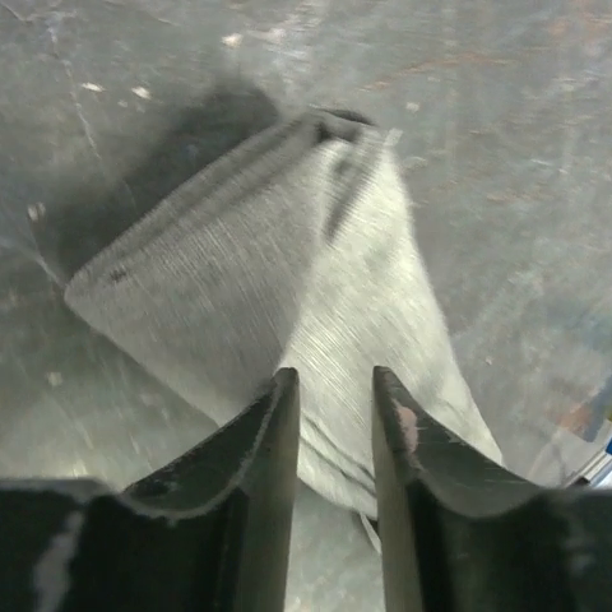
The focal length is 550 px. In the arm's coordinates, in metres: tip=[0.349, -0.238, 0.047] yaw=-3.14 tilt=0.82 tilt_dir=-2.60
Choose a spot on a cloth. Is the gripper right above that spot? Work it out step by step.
Cloth: pixel (262, 277)
Where the gripper would land: (292, 350)
Offset right in the picture ≈ -0.008 m
Offset up in the picture ≈ 0.026 m
Picture right, in the arm's axes = (cos(yaw), sin(yaw)) = (cos(-3.14), sin(-3.14)) = (-1.000, -0.002)
Picture up, in the arm's axes = (-sin(yaw), cos(yaw)) = (0.002, -1.000)
Move = offset right · picture right + offset up · picture up = -0.008 · (-1.000, -0.002) + 0.026 · (0.002, -1.000) = (0.008, -0.026) m
Target = tip + move = (0.349, -0.238) + (0.008, -0.026) = (0.357, -0.264) m
Length of the move = √(0.008² + (-0.026)²) = 0.027 m
Lined up (within 0.02 m)? 0.027 ≥ 0.02, so no
